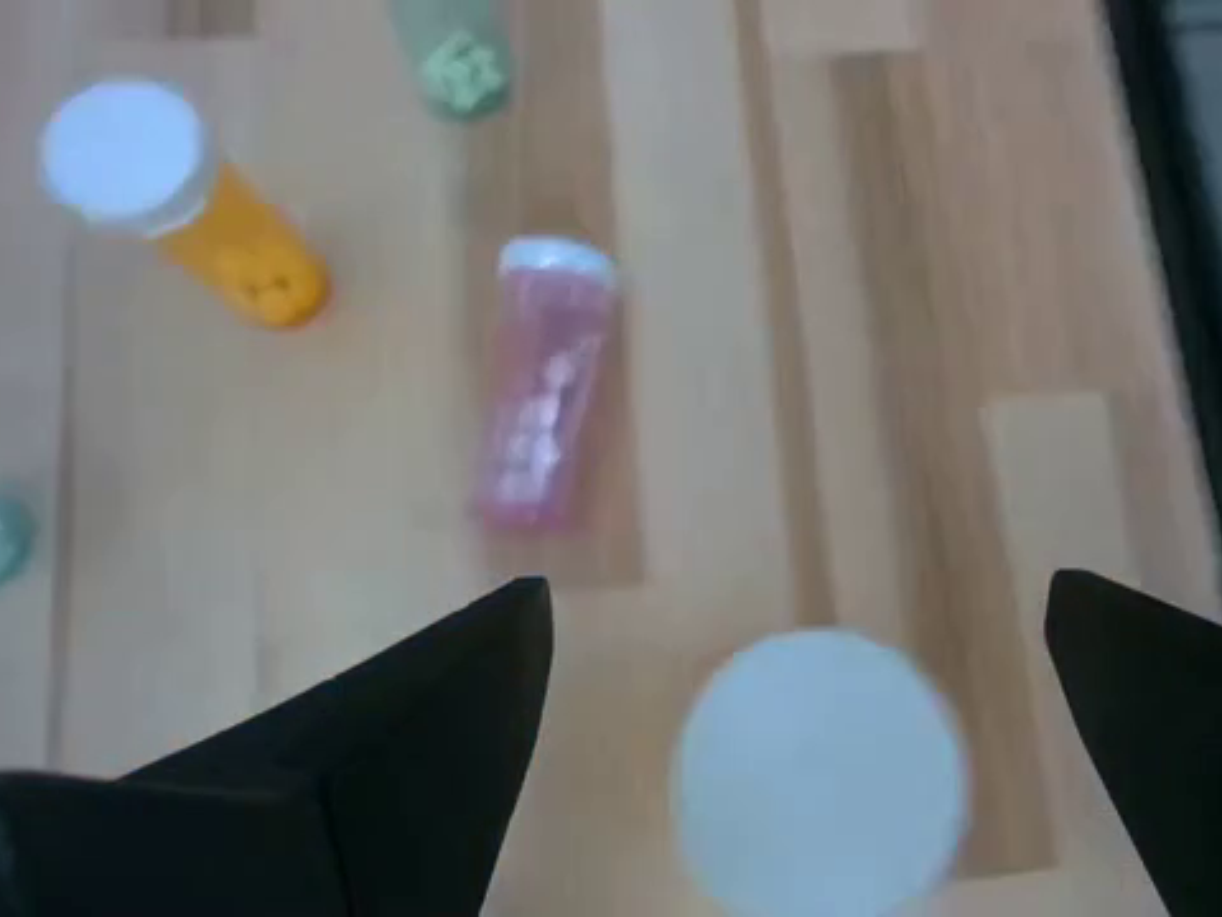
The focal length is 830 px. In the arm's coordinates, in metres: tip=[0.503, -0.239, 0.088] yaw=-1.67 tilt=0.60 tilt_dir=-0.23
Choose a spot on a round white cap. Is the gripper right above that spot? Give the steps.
Round white cap: at (823, 760)
Going straight down, the gripper lands at: (774, 620)
Gap right in the picture ≈ 0.007 m
Gap up in the picture ≈ -0.021 m
Picture right, in the arm's axes = (cos(yaw), sin(yaw)) = (cos(-1.67), sin(-1.67)) = (-0.099, -0.995)
Picture up, in the arm's axes = (-sin(yaw), cos(yaw)) = (0.995, -0.099)
Move = gap right × picture right + gap up × picture up = 0.007 × (-0.099, -0.995) + (-0.021) × (0.995, -0.099) = (-0.022, -0.005) m
Goal = tip + move = (0.503, -0.239) + (-0.022, -0.005) = (0.481, -0.244) m
Distance to move = √((-0.022)² + (-0.005)²) = 0.023 m
Lined up (within 0.02 m)? 0.023 ≥ 0.02, so no
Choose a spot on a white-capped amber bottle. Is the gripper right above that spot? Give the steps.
White-capped amber bottle: at (138, 169)
Going straight down, the gripper lands at: (774, 620)
Gap right in the picture ≈ -0.109 m
Gap up in the picture ≈ 0.077 m
Picture right, in the arm's axes = (cos(yaw), sin(yaw)) = (cos(-1.67), sin(-1.67)) = (-0.099, -0.995)
Picture up, in the arm's axes = (-sin(yaw), cos(yaw)) = (0.995, -0.099)
Move = gap right × picture right + gap up × picture up = -0.109 × (-0.099, -0.995) + 0.077 × (0.995, -0.099) = (0.087, 0.101) m
Goal = tip + move = (0.503, -0.239) + (0.087, 0.101) = (0.590, -0.138) m
Distance to move = √(0.087² + 0.101²) = 0.133 m
Lined up (within 0.02 m)? 0.133 ≥ 0.02, so no
